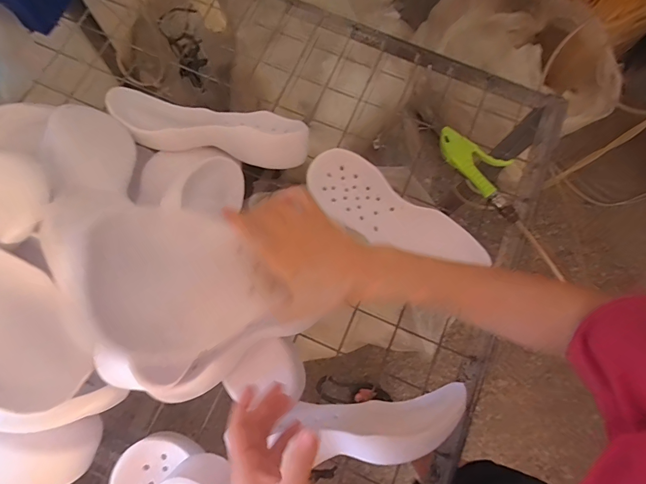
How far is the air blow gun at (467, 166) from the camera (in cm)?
59.5
